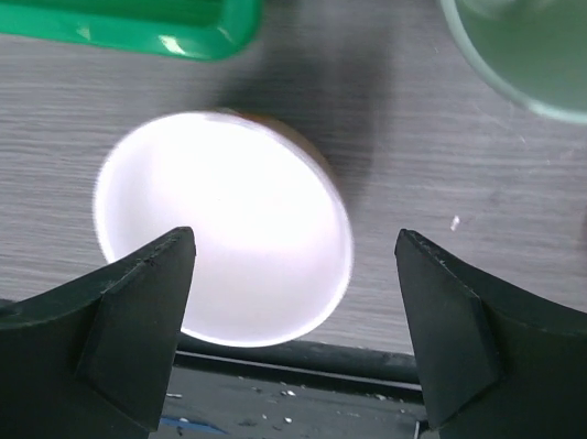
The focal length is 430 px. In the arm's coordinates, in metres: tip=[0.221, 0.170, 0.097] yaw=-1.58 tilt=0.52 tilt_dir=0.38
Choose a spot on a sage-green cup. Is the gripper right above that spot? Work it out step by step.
Sage-green cup: pixel (547, 18)
Spot straight below the gripper: (329, 163)
Gap right in the picture ≈ 0.087 m
Gap up in the picture ≈ 0.072 m
Picture right, in the arm's axes = (cos(yaw), sin(yaw)) = (cos(-1.58), sin(-1.58)) = (-0.009, -1.000)
Picture up, in the arm's axes = (-sin(yaw), cos(yaw)) = (1.000, -0.009)
Move = gap right × picture right + gap up × picture up = 0.087 × (-0.009, -1.000) + 0.072 × (1.000, -0.009) = (0.071, -0.088) m
New position = tip + move = (0.221, 0.170) + (0.071, -0.088) = (0.292, 0.082) m
Length of the move = √(0.071² + (-0.088)²) = 0.113 m
Lined up (within 0.02 m)? 0.113 ≥ 0.02, so no
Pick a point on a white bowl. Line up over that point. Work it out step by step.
White bowl: pixel (223, 221)
Spot straight below the gripper: (329, 163)
Gap right in the picture ≈ -0.057 m
Gap up in the picture ≈ -0.036 m
Picture right, in the arm's axes = (cos(yaw), sin(yaw)) = (cos(-1.58), sin(-1.58)) = (-0.009, -1.000)
Picture up, in the arm's axes = (-sin(yaw), cos(yaw)) = (1.000, -0.009)
Move = gap right × picture right + gap up × picture up = -0.057 × (-0.009, -1.000) + (-0.036) × (1.000, -0.009) = (-0.035, 0.057) m
New position = tip + move = (0.221, 0.170) + (-0.035, 0.057) = (0.186, 0.227) m
Length of the move = √((-0.035)² + 0.057²) = 0.067 m
Lined up to begin with (within 0.02 m)? 0.067 ≥ 0.02, so no
